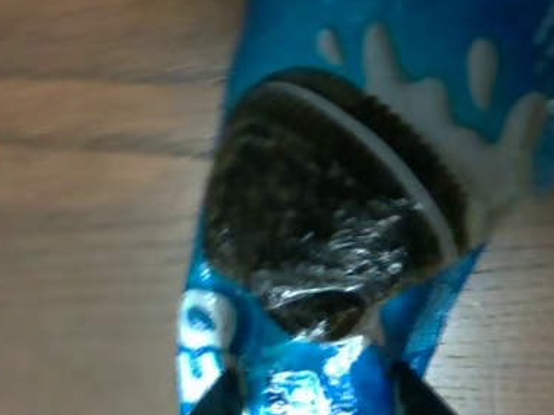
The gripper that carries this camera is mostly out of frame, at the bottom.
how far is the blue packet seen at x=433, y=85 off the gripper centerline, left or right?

Around 0.8 in to the right.

